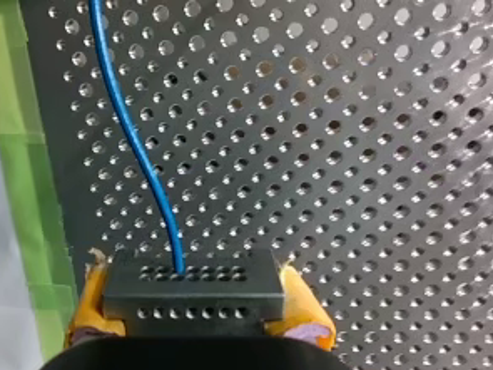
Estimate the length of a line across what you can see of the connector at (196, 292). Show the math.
Physical span ≈ 4.2 cm
Edge pixels: (104, 292), (283, 292)
Apparent span = 283 − 104 = 179 px
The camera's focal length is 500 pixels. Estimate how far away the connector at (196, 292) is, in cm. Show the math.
Depth = focal length × physical span / apparent span = 500 × 4.2 / 179 = 11.7 cm
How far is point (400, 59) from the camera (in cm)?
29.5
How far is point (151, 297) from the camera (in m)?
0.12
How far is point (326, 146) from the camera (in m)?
0.32
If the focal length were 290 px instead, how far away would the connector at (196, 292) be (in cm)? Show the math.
Depth = focal length × physical span / apparent span = 290 × 4.2 / 179 = 6.8 cm
